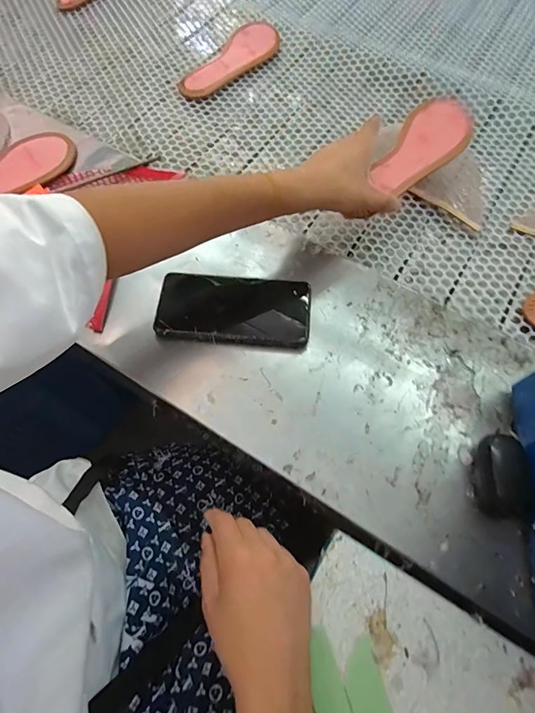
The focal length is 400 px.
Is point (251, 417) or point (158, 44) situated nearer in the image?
point (251, 417)

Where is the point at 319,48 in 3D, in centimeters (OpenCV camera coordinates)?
(8.9, -52.5, 68.4)

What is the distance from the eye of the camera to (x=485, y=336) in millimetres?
419

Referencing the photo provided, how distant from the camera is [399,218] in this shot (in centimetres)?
51.8

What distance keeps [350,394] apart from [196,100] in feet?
1.705

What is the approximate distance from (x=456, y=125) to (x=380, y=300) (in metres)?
0.242

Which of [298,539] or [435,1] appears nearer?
[298,539]

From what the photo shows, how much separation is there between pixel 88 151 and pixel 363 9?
0.576m

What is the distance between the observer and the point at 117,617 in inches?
15.02

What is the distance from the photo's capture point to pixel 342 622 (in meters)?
0.327

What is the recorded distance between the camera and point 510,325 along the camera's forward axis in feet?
1.490

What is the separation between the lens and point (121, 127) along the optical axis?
59.9 cm

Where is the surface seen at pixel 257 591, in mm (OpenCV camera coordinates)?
(-7, 170, 290)

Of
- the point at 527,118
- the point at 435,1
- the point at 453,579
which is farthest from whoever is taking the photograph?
the point at 435,1

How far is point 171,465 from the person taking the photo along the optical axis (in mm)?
508

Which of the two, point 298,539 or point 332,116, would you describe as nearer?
point 298,539

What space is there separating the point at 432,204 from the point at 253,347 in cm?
32.1

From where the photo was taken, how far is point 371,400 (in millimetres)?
400

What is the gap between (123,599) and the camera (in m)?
0.394

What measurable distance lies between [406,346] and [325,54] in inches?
22.22

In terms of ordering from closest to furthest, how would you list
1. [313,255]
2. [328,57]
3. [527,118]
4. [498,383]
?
1. [498,383]
2. [313,255]
3. [527,118]
4. [328,57]

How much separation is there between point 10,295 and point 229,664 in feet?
0.913

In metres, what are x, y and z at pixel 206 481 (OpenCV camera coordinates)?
(-0.075, 0.153, 0.493)
